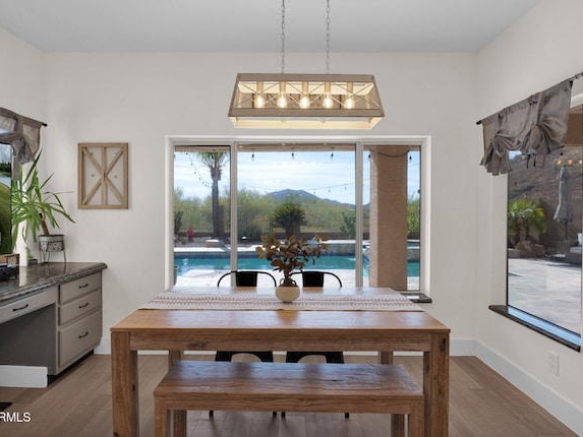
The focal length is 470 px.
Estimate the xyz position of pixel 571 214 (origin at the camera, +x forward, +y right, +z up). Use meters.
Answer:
(3.25, 1.90, 0.02)

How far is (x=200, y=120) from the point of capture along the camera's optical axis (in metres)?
4.50

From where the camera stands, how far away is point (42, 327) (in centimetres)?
368

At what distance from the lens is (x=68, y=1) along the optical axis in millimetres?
3406

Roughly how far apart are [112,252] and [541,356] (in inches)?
148

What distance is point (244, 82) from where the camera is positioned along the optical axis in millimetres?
2726

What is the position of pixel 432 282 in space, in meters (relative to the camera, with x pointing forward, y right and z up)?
(4.60, 1.36, -0.61)

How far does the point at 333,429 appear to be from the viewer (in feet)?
9.90

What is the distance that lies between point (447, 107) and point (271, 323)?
3.07 meters

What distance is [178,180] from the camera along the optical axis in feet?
15.4

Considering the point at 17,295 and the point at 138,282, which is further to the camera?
the point at 138,282

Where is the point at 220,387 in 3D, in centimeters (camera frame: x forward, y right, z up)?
(240, -36, -86)

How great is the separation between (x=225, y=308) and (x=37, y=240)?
245cm

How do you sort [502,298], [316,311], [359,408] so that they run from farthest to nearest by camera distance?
[502,298]
[316,311]
[359,408]

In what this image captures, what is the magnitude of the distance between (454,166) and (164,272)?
2969 mm

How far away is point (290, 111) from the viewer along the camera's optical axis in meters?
2.70

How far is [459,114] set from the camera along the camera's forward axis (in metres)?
4.55

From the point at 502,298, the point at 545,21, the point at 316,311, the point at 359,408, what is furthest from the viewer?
the point at 502,298

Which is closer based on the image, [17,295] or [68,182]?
[17,295]

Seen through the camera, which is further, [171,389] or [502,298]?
[502,298]

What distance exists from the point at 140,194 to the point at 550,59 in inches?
140

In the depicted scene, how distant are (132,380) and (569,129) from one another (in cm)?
320

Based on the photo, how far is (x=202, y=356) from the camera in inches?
178
